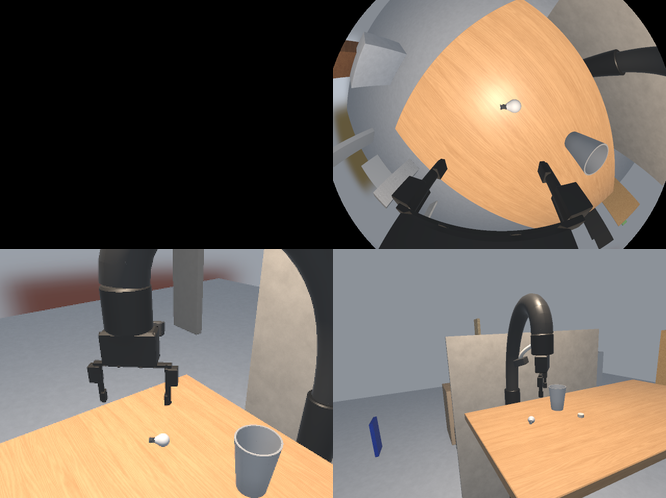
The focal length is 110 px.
1. Please give distance of the cup @ <584, 151> from the bulb @ <512, 105>.
0.162 m
2. Estimate the true distance between the spot at <436, 59> and the spot at <520, 209>.
0.535 m
3. What is the depth value of the bulb @ <512, 105>?
0.193 m
4. When you look at this picture and think about how far things are from the camera, which would you say is nearer, the spot at <436, 59> or the cup @ <584, 151>?
the cup @ <584, 151>
